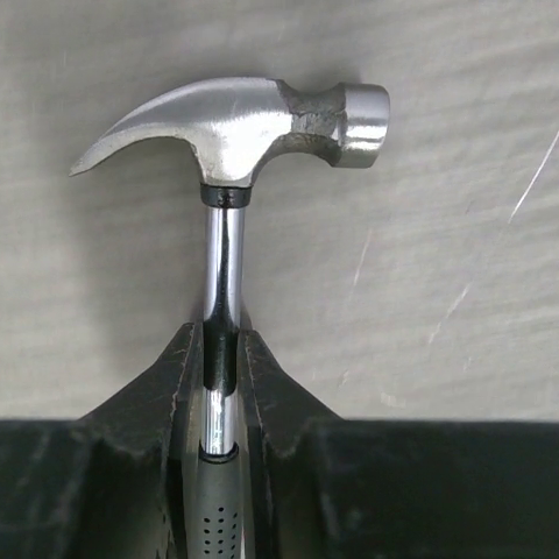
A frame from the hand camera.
fingertip plane to the hammer @ (246, 121) - 0.8 inches
the hammer @ (246, 121) sideways correction - 0.3 inches right
